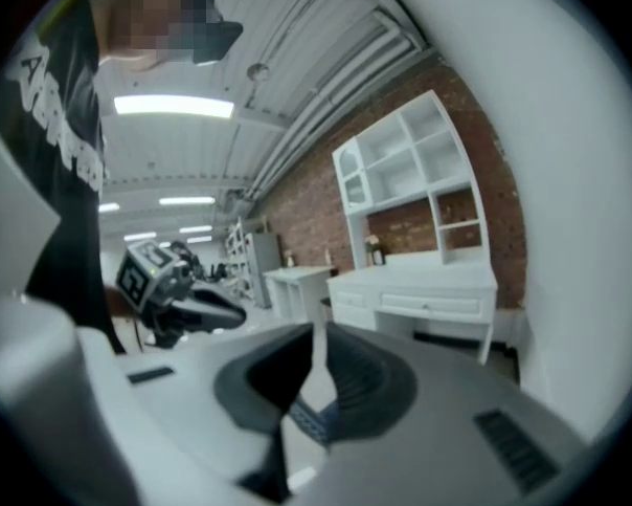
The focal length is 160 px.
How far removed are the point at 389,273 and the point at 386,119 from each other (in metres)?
1.17

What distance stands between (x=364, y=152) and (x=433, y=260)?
3.478ft

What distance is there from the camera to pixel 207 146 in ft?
6.13

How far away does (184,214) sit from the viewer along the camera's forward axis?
3688 mm

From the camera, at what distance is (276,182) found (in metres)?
3.01

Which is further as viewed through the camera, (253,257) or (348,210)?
(253,257)

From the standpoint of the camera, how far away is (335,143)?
169.2 centimetres

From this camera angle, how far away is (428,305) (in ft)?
2.06

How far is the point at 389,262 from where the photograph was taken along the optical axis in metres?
1.36

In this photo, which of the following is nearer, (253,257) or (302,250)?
(302,250)

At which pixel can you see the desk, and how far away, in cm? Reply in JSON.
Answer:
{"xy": [426, 290], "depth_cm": 63.4}

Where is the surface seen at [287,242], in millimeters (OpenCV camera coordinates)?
(-558, -203, 2994)

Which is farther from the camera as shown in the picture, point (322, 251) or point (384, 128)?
point (322, 251)

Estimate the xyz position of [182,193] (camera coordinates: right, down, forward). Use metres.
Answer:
(-3.057, -1.334, 2.795)

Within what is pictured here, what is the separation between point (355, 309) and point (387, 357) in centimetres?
103.7

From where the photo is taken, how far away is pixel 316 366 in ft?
4.01

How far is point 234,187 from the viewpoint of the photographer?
120.32 inches

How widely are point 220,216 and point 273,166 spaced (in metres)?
3.15
